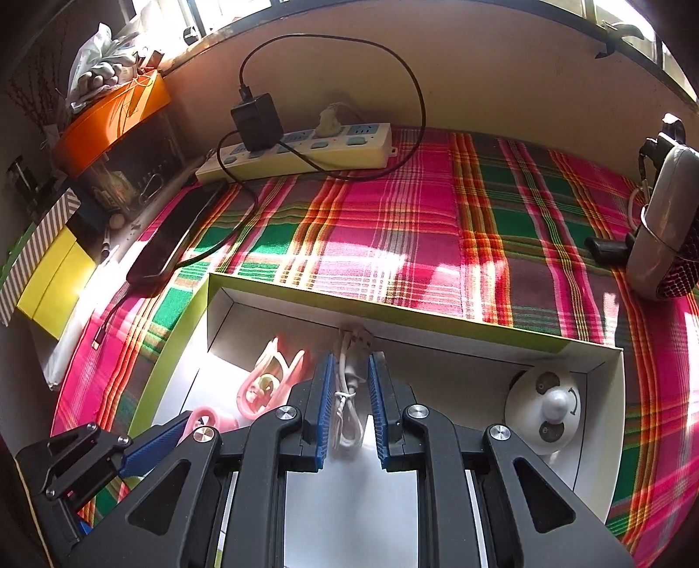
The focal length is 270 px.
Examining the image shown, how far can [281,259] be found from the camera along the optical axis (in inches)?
7.74

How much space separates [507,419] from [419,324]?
68 millimetres

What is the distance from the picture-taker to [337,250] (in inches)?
7.57

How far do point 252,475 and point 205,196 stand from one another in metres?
0.309

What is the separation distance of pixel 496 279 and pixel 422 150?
18.8cm

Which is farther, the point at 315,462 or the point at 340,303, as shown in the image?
the point at 340,303

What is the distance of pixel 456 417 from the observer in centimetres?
11.5

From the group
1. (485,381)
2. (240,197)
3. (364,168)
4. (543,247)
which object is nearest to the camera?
(485,381)

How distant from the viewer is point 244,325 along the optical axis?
167 millimetres

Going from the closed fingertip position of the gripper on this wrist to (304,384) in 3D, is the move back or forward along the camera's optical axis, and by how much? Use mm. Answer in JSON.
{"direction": "back", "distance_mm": 34}

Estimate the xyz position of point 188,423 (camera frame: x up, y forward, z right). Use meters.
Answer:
(-0.068, 0.110, -0.083)

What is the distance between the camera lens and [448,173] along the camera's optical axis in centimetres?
23.2

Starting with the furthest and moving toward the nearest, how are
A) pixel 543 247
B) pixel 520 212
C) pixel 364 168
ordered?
pixel 364 168 > pixel 520 212 > pixel 543 247

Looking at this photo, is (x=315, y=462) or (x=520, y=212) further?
(x=520, y=212)

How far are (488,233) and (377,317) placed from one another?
123 millimetres

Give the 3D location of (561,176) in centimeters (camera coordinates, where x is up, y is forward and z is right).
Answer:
(13.5, 21.4, 24.7)

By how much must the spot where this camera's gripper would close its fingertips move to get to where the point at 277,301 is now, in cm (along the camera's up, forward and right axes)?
(3.2, 2.1, -4.1)

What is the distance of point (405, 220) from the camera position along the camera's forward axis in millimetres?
202

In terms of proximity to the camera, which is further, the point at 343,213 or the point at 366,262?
the point at 343,213

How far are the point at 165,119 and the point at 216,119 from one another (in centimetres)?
10.3

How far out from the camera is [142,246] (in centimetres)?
26.8

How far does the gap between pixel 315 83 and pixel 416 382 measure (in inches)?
14.91

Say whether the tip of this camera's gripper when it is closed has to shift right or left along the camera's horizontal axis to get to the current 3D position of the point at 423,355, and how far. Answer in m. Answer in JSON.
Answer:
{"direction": "right", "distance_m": 0.039}

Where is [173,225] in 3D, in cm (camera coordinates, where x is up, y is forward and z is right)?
(7.7, 25.2, -19.8)

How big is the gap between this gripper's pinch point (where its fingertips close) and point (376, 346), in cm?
2.2

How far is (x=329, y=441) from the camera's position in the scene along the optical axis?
0.119 m

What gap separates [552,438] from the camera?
82mm
